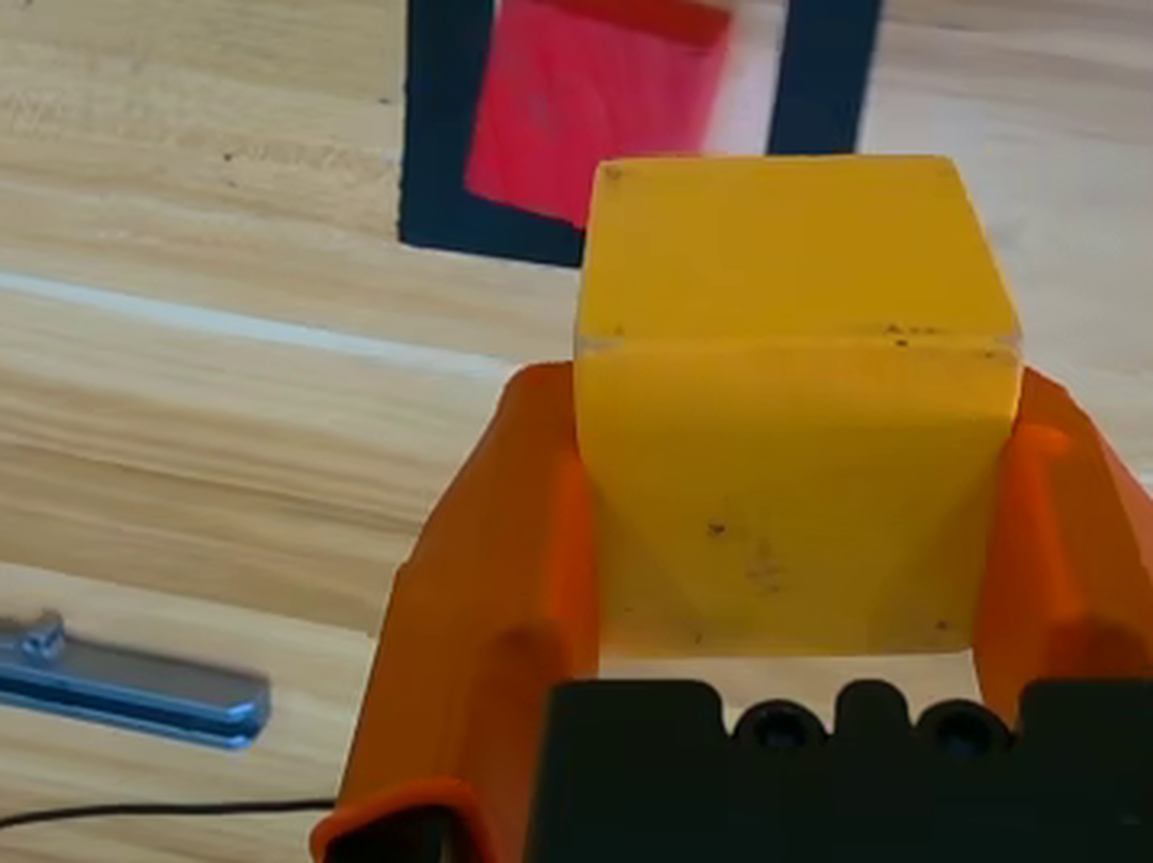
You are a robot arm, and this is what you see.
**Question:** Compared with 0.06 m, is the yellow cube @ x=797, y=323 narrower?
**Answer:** yes

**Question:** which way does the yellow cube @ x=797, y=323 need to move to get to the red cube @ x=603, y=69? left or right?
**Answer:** left

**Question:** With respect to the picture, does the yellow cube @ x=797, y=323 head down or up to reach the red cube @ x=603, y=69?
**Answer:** up

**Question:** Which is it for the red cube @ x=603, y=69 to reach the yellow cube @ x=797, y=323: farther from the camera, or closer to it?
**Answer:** closer

